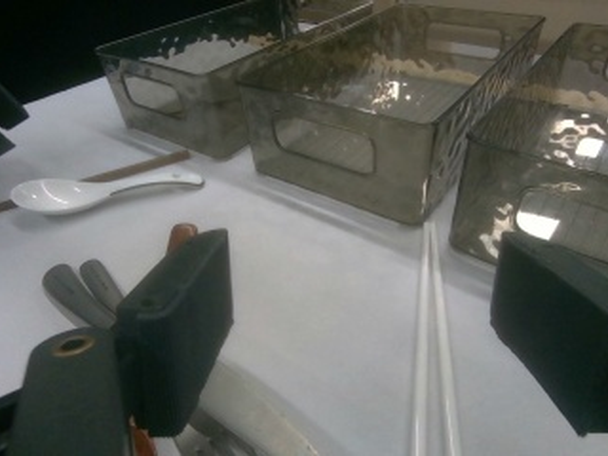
[request] I'd like the distance from the camera to the surface at (287,240). Use cm.
[reply] 27.8 cm
[request] Estimate depth: the surface at (498,409). Use cm.
[reply] 17.8 cm
[request] The surface at (439,46) or the surface at (227,417), which one's closer?
[reply] the surface at (227,417)
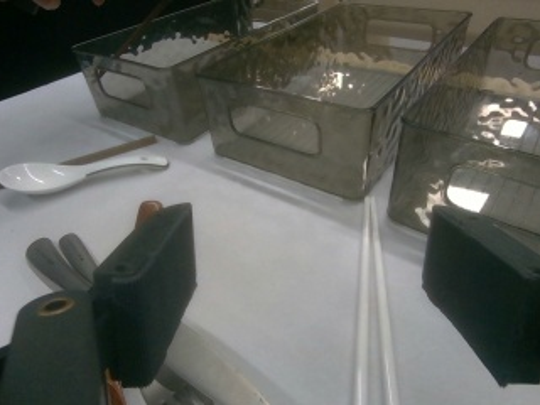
[request] I'd like the distance from the camera to the surface at (458,220). Use cm.
[reply] 9.0 cm
[request] Estimate depth: the surface at (172,53). Use cm.
[reply] 49.2 cm
[request] The surface at (402,137) or the surface at (125,370), which one's closer?
[reply] the surface at (125,370)
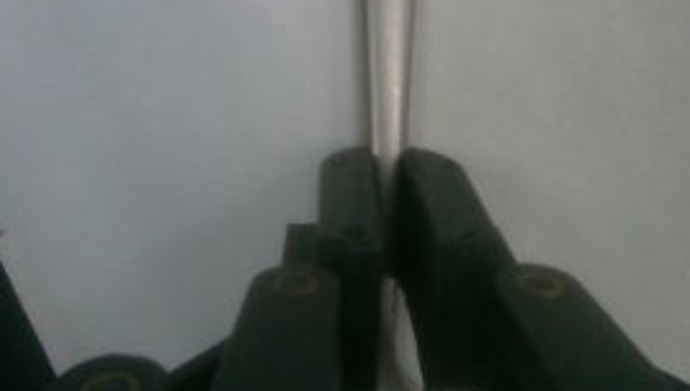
[request] I'd like the distance from the camera to the surface at (665,230). Use cm.
[reply] 11.3 cm
[request] Estimate depth: the surface at (186,340). Use cm.
[reply] 11.5 cm
